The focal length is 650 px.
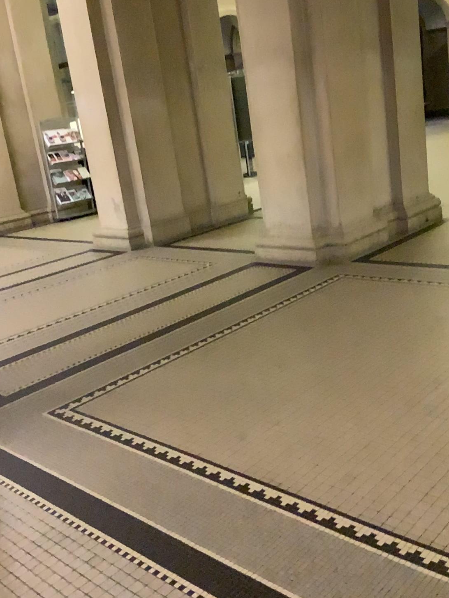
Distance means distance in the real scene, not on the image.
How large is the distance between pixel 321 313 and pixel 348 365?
35.3 inches

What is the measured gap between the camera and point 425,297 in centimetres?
434

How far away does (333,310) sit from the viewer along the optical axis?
14.2 feet

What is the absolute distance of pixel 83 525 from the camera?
8.00 ft

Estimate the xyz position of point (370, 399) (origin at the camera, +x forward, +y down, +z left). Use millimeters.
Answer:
(3054, 469, -680)

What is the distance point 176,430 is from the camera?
10.0 ft

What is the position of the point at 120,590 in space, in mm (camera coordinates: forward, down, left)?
(2082, 905, 321)

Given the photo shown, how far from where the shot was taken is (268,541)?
2.20 meters

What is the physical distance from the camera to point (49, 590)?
2132 millimetres

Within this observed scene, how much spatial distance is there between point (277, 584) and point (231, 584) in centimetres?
14

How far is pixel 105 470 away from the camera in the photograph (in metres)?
2.78

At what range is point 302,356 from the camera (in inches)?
145

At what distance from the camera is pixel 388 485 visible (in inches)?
93.6

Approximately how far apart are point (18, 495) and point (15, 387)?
4.01ft

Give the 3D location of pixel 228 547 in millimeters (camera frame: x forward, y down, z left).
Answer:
(2200, 821, -14)

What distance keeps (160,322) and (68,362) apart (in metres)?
0.75
